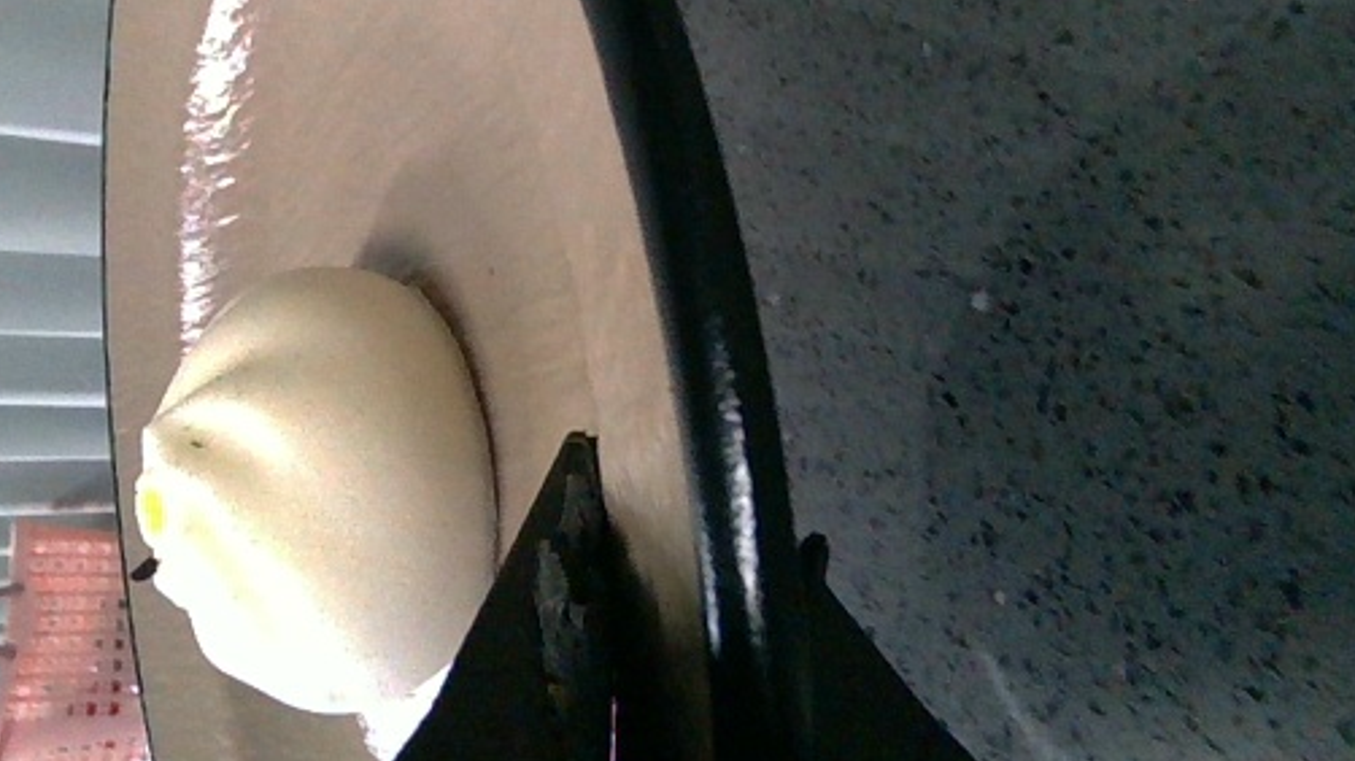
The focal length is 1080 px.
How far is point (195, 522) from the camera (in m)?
0.138
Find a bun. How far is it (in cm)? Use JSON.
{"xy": [314, 478], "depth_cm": 13.4}
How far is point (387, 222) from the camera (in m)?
0.173
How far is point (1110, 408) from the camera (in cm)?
15.3
